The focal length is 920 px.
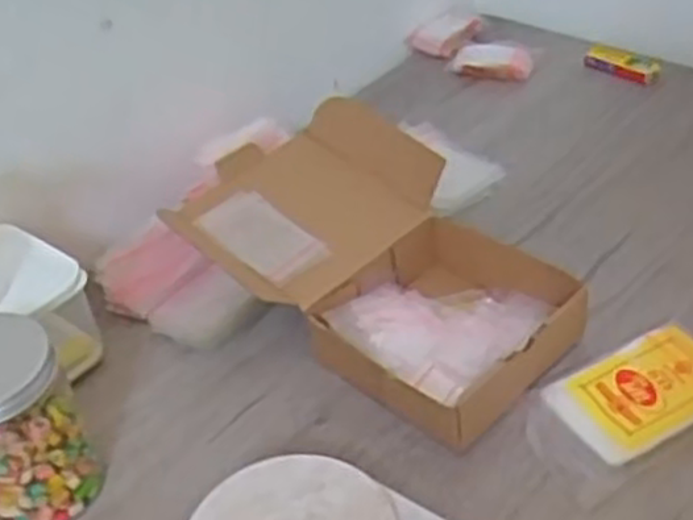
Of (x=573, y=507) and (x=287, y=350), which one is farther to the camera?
(x=287, y=350)

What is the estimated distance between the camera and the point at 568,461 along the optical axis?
636 millimetres

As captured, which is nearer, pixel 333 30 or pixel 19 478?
pixel 19 478

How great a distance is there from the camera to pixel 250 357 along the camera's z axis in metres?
0.751

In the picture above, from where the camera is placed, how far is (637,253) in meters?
0.815

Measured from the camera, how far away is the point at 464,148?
950 mm

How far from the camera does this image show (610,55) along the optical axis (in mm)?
1072

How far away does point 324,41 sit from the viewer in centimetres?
105.3

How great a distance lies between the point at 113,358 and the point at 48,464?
0.575 ft

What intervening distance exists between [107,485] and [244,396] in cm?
11.9

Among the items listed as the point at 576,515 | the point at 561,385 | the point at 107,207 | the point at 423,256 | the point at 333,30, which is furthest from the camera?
the point at 333,30

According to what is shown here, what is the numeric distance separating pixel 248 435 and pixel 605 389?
0.270m

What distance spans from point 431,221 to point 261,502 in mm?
297

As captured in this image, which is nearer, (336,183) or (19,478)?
(19,478)

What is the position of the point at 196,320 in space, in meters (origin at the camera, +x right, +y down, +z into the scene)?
(-0.123, 0.050, 0.769)

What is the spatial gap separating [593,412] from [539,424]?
0.040m

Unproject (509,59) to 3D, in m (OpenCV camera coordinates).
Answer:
(0.192, -0.235, 1.081)

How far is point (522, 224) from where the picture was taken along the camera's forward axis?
873 mm

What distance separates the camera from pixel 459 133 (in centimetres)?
97.3

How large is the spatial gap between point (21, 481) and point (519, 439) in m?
0.340

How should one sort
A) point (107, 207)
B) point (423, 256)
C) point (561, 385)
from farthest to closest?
point (107, 207), point (423, 256), point (561, 385)

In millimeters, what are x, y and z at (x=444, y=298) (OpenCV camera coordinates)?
(84, 33, 785)

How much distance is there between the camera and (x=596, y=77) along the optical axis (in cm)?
106.5
